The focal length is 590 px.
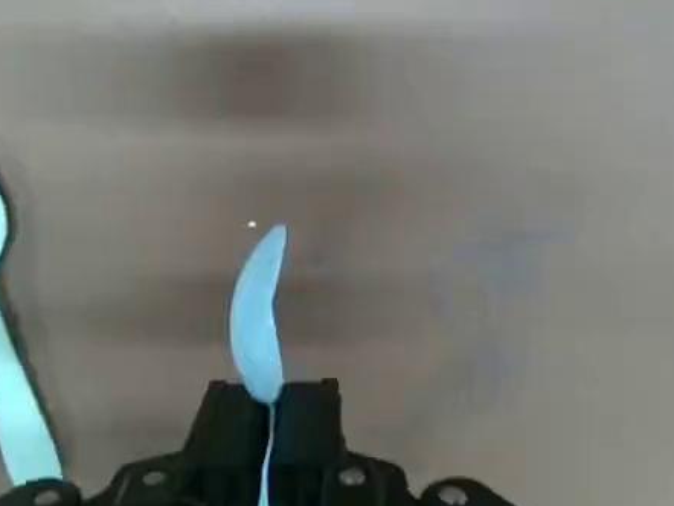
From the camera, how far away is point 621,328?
0.838 ft

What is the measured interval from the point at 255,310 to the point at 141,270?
103 mm

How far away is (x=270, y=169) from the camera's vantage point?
218 millimetres

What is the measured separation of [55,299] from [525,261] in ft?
0.615

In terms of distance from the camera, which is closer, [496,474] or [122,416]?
[122,416]

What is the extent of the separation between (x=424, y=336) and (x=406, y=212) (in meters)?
0.055

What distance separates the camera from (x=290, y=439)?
117 mm

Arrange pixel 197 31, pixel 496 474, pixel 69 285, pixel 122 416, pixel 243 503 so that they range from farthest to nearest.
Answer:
1. pixel 496 474
2. pixel 122 416
3. pixel 69 285
4. pixel 197 31
5. pixel 243 503

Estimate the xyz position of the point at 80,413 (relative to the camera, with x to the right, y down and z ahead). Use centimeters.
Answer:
(-10.9, 6.8, 24.8)

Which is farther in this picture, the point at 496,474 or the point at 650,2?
the point at 496,474

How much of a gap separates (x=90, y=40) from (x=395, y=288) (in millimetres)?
146

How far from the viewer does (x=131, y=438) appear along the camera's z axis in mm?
255

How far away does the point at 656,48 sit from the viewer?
8.42 inches

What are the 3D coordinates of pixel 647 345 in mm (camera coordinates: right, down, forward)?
(133, 39, 259)

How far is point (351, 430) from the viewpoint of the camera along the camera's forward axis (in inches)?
10.34

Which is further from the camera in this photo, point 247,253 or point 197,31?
point 247,253

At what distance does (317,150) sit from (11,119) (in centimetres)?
11.0

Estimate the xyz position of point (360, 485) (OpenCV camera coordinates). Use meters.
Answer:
(0.004, 0.039, 0.101)

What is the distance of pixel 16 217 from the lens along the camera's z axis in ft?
0.708

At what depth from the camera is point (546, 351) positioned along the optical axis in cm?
25.6

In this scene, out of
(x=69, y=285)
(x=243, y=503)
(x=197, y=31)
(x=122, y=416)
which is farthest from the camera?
(x=122, y=416)

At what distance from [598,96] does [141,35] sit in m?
0.166

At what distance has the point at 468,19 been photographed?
0.670 ft
